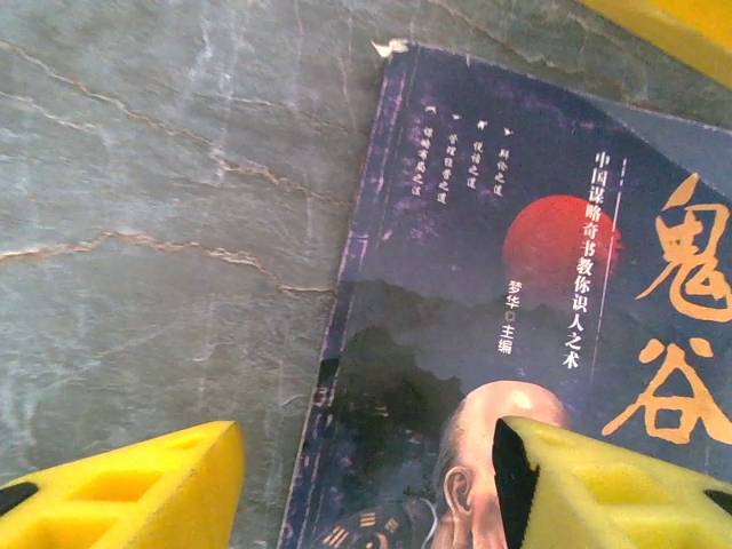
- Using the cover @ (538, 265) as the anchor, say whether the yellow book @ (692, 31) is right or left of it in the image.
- Right
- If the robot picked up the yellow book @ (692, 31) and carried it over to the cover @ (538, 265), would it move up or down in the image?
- Down
